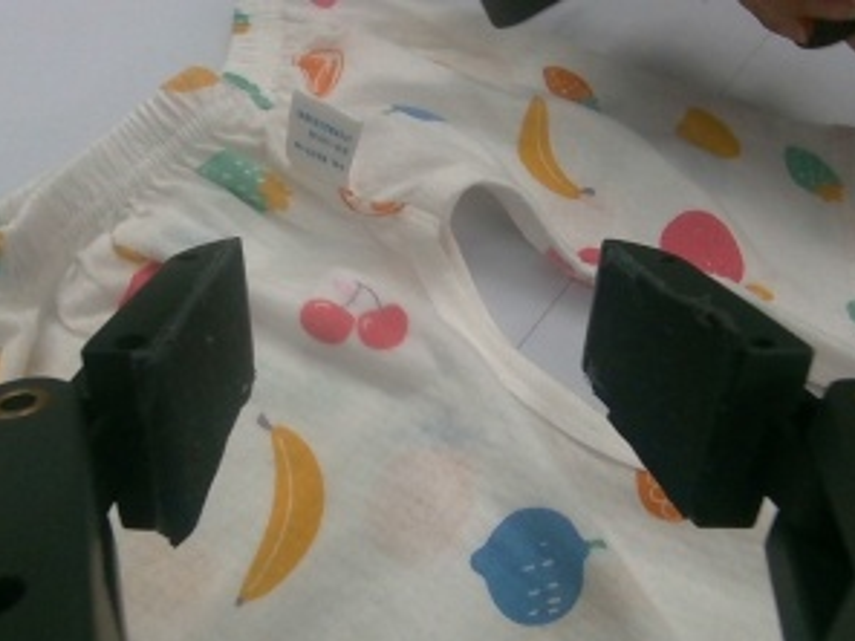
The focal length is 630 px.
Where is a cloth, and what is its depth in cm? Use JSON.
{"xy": [440, 544], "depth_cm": 16.4}
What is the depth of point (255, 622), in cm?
14.8
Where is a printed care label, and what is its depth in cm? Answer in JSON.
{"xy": [322, 131], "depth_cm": 19.3}
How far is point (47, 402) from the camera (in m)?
0.076
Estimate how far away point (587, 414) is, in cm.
19.1
